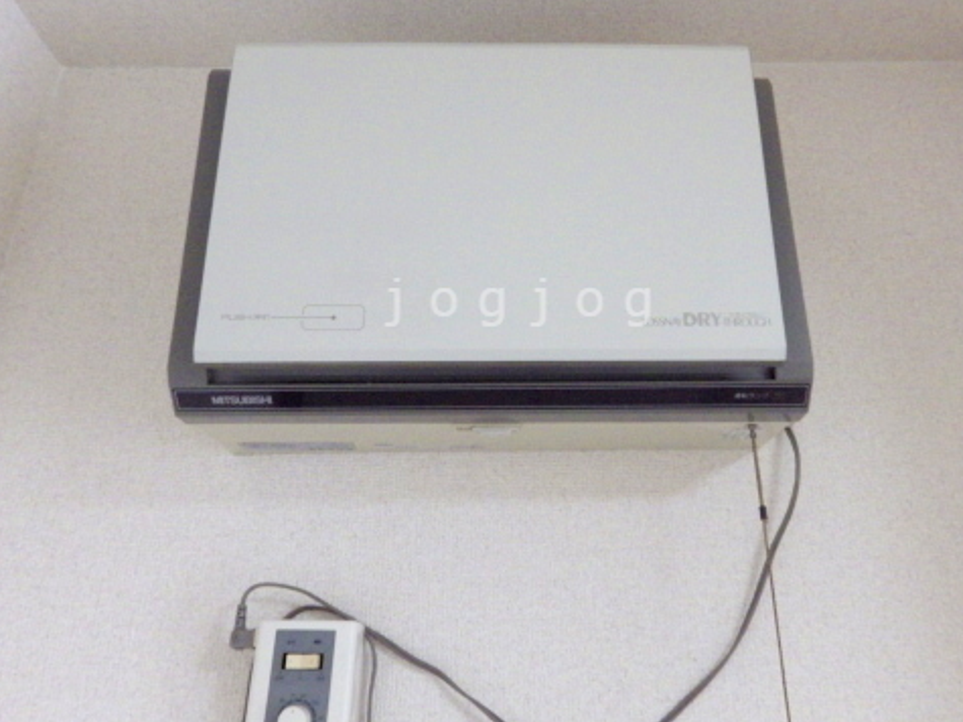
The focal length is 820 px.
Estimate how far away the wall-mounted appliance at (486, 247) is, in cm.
53.5
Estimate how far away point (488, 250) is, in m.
0.472
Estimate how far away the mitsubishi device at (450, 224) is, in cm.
53.5
